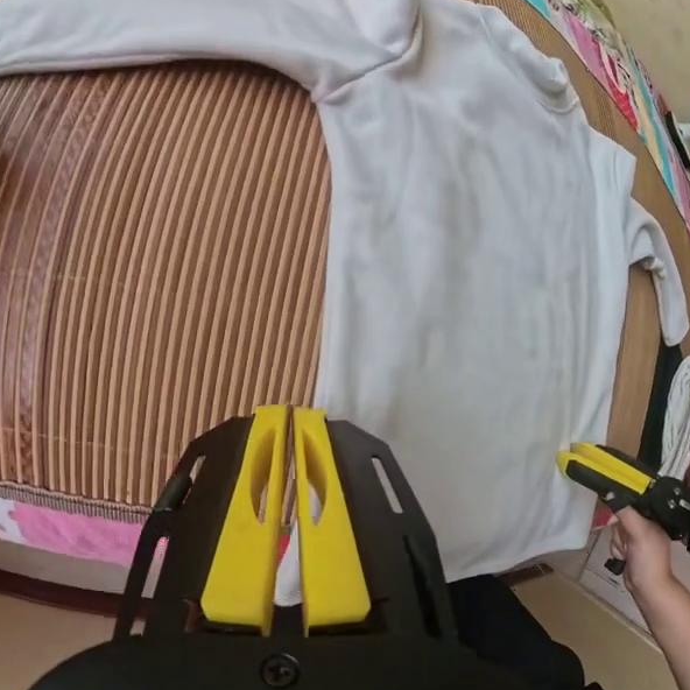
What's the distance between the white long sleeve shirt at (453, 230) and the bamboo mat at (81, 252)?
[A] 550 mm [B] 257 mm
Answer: B
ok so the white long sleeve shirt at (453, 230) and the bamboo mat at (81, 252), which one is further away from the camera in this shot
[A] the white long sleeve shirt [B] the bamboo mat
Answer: A
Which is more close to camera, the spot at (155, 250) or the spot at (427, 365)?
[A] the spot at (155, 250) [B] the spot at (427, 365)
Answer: A
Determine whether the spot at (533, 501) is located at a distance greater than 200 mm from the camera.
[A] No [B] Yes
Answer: B
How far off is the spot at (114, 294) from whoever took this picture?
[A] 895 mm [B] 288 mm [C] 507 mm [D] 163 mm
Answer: D
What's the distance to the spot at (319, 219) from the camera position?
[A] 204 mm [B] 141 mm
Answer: A
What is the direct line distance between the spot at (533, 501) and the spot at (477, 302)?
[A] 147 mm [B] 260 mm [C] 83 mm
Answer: B
